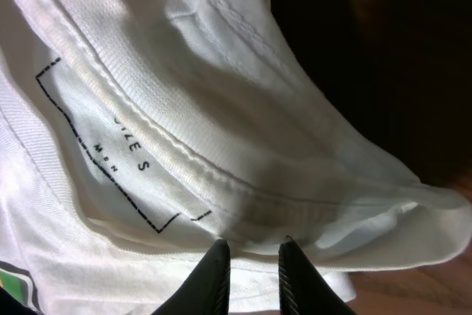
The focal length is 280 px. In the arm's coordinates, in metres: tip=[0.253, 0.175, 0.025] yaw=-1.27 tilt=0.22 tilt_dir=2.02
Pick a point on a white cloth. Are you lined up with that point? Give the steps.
White cloth: pixel (167, 143)
Going straight down, the gripper lands at: (270, 202)
Gap right in the image ≈ -0.046 m
Gap up in the image ≈ 0.025 m
Image right, in the arm's axes = (cos(yaw), sin(yaw)) = (cos(-1.27), sin(-1.27)) = (0.296, -0.955)
Image up, in the arm's axes = (-sin(yaw), cos(yaw)) = (0.955, 0.296)
Move = gap right * image right + gap up * image up = -0.046 * (0.296, -0.955) + 0.025 * (0.955, 0.296) = (0.010, 0.051) m
New position = tip + move = (0.253, 0.175) + (0.010, 0.051) = (0.263, 0.226) m
Length of the move = sqrt(0.010^2 + 0.051^2) = 0.052 m
Lined up (within 0.02 m)? 0.052 >= 0.02, so no
